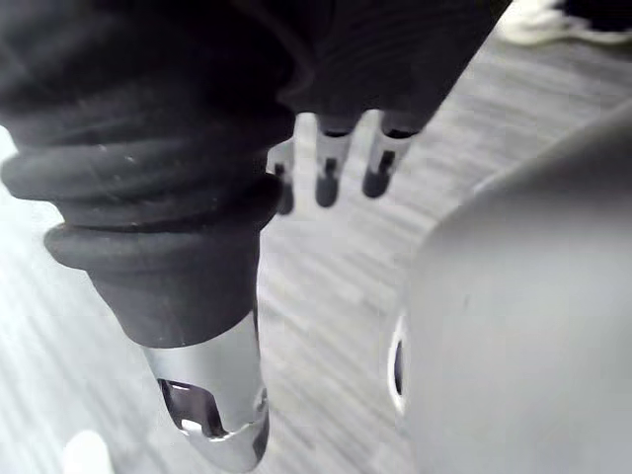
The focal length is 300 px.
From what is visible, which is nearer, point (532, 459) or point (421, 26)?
point (421, 26)

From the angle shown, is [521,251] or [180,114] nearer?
[180,114]

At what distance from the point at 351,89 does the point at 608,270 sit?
109 millimetres

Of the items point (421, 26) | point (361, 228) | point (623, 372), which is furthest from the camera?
point (361, 228)

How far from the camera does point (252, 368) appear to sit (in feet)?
0.28

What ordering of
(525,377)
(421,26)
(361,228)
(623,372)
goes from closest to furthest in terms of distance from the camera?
1. (421,26)
2. (623,372)
3. (525,377)
4. (361,228)

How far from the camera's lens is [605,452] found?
8.8 cm

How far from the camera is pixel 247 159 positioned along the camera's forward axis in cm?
5.7

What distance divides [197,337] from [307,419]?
566 mm

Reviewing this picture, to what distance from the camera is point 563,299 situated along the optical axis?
0.11 meters

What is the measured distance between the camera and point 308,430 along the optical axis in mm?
545

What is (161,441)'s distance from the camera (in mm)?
648

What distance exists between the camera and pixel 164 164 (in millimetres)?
49

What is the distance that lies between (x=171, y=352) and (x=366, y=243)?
1.826 feet

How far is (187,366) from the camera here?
0.07 metres

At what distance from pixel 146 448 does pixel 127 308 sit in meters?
0.80

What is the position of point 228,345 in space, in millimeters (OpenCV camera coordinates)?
(-20, 25, 75)

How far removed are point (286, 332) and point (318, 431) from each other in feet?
0.61

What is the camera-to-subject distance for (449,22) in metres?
0.07

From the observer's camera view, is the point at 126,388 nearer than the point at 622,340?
No

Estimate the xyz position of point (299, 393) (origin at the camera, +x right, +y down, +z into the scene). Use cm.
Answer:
(-1.7, 27.9, 56.9)

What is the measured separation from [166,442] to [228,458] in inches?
28.29

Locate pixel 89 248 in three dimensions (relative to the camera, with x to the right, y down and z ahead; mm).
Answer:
(-42, 0, 56)
